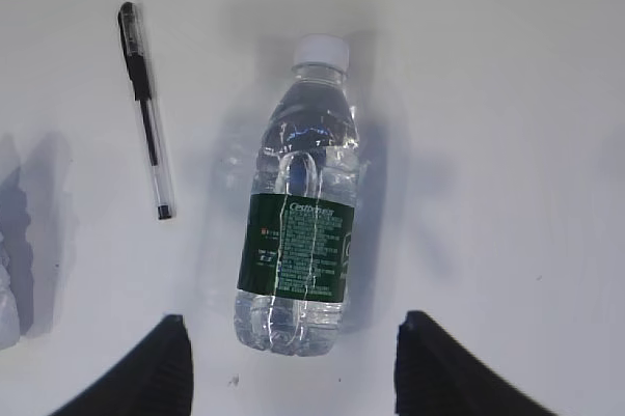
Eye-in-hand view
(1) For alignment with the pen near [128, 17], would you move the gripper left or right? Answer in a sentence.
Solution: In this image, the pen near [128, 17] sits on the gripper's left.
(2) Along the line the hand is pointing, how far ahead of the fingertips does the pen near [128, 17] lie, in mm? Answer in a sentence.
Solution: The fingertips would draw even with the pen near [128, 17] after a forward move of 277 mm.
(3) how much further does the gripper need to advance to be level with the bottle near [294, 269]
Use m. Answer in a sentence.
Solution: The gripper's remaining advance to be level with the bottle near [294, 269] is 0.129 m.
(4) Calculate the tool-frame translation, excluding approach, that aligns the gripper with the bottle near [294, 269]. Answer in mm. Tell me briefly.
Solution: Move 4 mm right and 58 mm down.
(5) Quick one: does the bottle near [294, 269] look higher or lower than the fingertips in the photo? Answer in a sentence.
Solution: In the photo, the bottle near [294, 269] appears higher than the fingertips.
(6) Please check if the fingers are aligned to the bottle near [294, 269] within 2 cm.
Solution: no
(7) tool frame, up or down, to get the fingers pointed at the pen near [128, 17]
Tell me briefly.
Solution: It's up.
